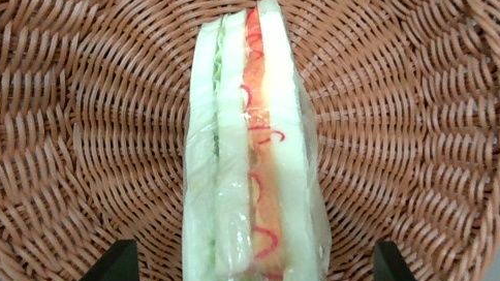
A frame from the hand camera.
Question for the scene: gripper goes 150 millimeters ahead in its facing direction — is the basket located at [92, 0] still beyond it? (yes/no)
no
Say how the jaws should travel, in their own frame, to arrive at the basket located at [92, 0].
Move the gripper 0.10 meters left, 0.11 meters up and 0.08 meters forward.
